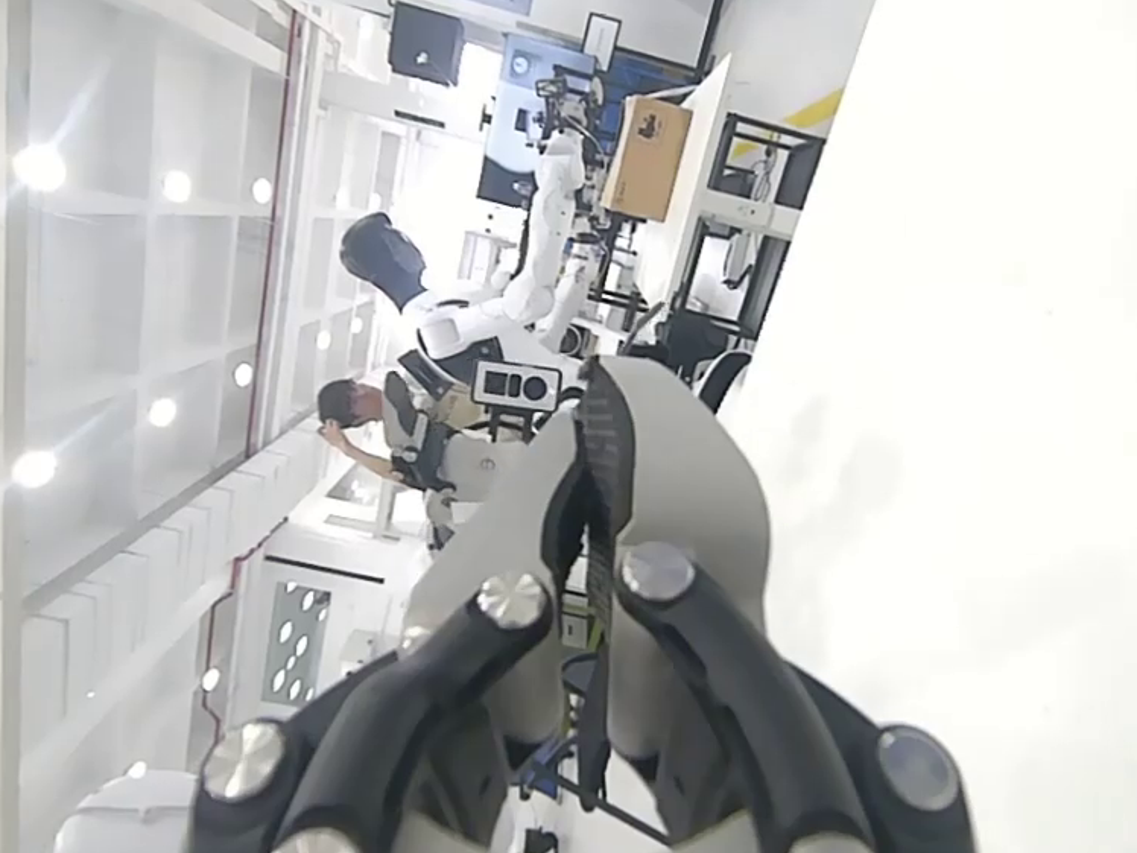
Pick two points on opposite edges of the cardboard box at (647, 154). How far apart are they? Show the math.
Physical size: about 30.4 cm
Opposite edges: (633, 217), (661, 100)
Size in pixels = sqrt((661 - 633)^2 + (217 - 100)^2) = 120 px
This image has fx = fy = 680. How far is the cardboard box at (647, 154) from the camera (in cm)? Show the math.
Depth = focal length * physical size / size in pixels = 680 * 30.4 / 120 = 172.3 cm
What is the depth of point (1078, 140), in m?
0.29
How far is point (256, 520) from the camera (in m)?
5.29
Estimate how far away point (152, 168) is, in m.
4.12
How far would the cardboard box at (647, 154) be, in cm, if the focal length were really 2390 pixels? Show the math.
Depth = focal length * physical size / size in pixels = 2390 * 30.4 / 120 = 605.5 cm
